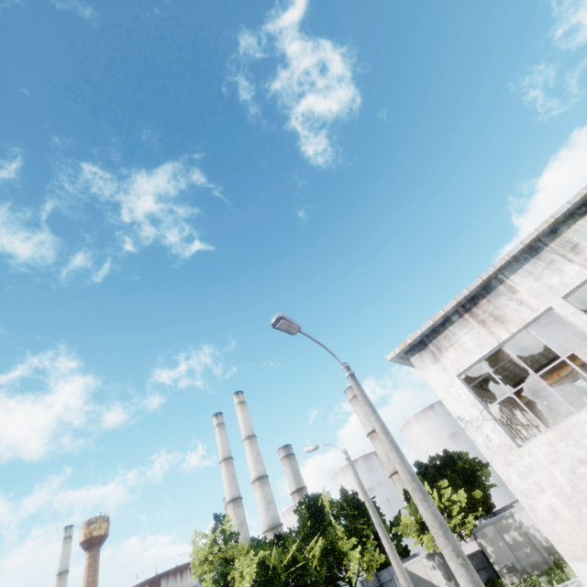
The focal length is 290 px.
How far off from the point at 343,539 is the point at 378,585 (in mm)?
17088

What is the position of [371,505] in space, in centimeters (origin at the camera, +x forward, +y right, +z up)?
(1342, 354, -971)

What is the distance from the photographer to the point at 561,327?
11242mm

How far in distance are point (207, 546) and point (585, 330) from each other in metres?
20.9

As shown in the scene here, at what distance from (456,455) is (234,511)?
33.0m

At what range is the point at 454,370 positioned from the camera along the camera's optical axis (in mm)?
10828

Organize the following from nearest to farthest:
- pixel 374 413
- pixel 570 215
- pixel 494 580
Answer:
pixel 374 413 < pixel 570 215 < pixel 494 580

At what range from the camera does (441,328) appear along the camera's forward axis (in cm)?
1159

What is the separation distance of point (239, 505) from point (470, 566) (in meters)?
49.4

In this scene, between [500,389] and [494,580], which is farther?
[494,580]

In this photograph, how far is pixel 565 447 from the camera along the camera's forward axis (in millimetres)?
8266

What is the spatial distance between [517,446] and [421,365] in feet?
12.1

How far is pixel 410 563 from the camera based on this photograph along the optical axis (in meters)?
25.9

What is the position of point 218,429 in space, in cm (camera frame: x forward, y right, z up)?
(5334, -1359, -2475)

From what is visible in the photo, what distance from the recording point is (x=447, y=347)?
11.2 meters

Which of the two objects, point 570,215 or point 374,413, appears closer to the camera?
point 374,413

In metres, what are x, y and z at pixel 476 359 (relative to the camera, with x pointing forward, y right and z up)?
(10.44, 6.51, -2.33)

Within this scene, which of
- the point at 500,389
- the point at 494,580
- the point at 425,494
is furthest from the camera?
the point at 494,580

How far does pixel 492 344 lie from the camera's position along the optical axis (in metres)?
10.2

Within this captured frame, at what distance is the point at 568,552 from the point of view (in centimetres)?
766

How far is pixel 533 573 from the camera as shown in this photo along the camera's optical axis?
2077 cm

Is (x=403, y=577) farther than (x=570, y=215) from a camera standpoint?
Yes

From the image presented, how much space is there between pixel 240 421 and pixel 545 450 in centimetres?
4713
